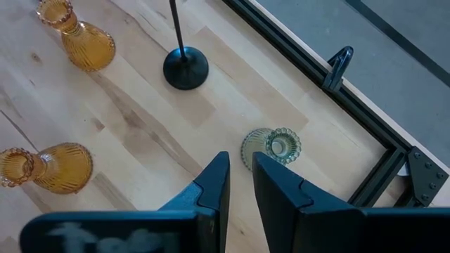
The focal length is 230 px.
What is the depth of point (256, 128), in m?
0.339
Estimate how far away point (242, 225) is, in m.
0.310
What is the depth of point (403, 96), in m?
1.293
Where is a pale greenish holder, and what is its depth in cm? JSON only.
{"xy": [277, 143], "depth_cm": 25.2}
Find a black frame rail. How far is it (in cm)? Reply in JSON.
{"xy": [429, 176], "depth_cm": 31.7}
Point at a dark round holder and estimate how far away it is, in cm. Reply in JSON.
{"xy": [185, 72], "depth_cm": 33.5}
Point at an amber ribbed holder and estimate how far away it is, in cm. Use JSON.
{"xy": [57, 168], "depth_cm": 26.7}
